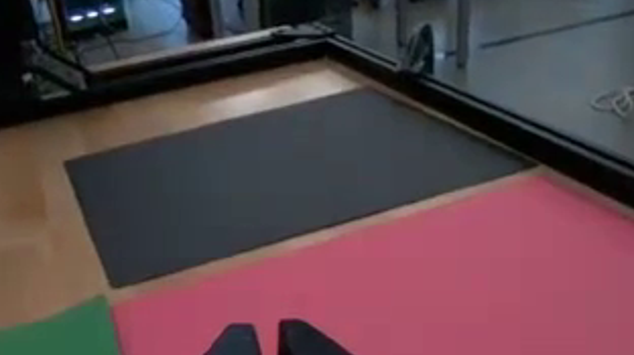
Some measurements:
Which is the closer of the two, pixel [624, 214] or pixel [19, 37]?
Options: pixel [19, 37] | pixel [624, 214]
pixel [624, 214]

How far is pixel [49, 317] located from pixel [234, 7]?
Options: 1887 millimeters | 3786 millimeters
3786 millimeters

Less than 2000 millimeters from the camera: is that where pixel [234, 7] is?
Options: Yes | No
No

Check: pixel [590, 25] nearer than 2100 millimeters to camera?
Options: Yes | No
No

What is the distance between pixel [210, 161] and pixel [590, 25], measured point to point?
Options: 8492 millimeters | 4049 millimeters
4049 millimeters

